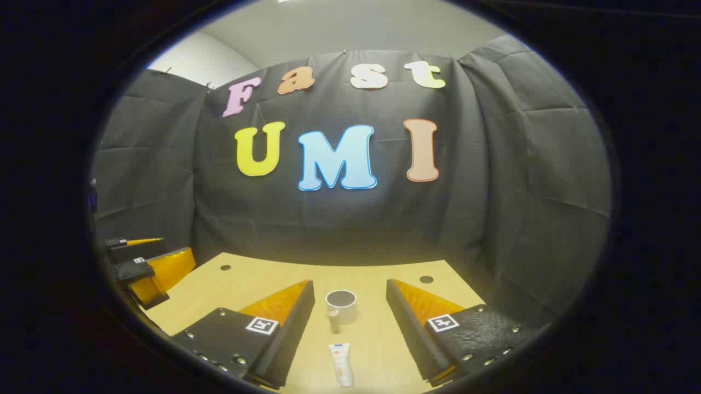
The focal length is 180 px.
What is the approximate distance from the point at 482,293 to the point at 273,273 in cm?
95.0

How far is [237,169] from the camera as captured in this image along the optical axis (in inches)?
30.92

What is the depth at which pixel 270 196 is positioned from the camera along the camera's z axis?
2.577 ft

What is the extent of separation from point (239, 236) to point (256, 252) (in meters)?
0.147

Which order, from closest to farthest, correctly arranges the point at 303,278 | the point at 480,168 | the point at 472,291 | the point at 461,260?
the point at 472,291 < the point at 303,278 < the point at 480,168 < the point at 461,260

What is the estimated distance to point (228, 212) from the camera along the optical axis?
81.1cm

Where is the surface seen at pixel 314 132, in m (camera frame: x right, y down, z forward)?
(-0.169, -0.359, 0.733)

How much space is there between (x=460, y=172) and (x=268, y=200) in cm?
91.8

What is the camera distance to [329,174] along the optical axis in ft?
2.430

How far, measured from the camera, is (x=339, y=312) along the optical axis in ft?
1.160

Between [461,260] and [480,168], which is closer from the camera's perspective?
[480,168]

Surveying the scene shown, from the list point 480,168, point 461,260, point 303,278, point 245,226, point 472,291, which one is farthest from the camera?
point 245,226

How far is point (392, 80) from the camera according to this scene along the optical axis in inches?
26.66

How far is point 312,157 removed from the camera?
2.436ft

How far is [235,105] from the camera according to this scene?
0.752m

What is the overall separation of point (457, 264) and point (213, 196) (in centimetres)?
142.2

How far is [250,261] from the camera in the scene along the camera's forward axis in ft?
2.286

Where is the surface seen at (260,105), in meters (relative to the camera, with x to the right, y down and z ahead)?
(-0.502, -0.605, 0.742)

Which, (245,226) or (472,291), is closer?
(472,291)

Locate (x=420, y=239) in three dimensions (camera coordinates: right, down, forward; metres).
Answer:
(0.317, 0.199, 0.748)

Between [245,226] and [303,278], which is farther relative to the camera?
[245,226]

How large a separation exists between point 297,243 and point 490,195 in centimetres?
96.1

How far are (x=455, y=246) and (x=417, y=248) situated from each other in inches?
8.02
